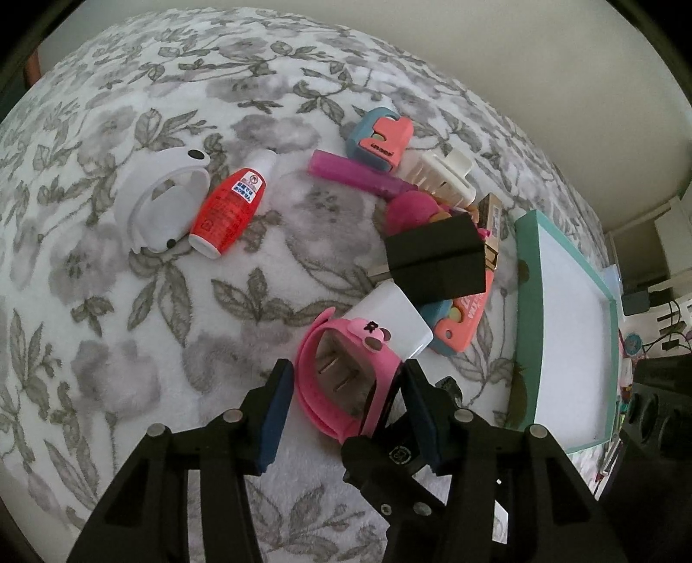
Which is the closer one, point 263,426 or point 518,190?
point 263,426

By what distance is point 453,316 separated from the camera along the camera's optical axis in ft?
0.51

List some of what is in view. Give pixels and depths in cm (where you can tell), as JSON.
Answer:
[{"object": "magenta tube", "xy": [359, 178], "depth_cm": 17.0}, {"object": "red bottle", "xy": [232, 208], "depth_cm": 12.6}, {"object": "white charger", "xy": [392, 321], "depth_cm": 13.1}, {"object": "pink watch band", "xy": [346, 381]}]

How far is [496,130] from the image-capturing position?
0.29 metres

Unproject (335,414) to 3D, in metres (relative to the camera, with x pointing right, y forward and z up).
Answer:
(-0.005, 0.122, -0.057)

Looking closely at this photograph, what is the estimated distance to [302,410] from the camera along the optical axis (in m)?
0.13

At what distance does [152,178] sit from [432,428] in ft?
0.50

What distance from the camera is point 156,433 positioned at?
0.06m

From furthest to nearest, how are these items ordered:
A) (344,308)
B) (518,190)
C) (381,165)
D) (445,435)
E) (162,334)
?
(518,190), (381,165), (344,308), (162,334), (445,435)

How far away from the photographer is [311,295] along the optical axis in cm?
14.9

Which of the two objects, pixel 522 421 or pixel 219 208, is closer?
pixel 219 208

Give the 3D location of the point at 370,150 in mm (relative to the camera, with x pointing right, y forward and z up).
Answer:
(18, 166, 103)

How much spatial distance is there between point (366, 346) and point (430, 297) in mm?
63

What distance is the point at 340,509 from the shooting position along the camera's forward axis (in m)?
0.12

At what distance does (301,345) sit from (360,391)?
0.04 metres

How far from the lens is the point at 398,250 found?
5.42 inches

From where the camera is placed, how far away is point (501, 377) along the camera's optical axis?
0.18m

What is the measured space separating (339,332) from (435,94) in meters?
0.34
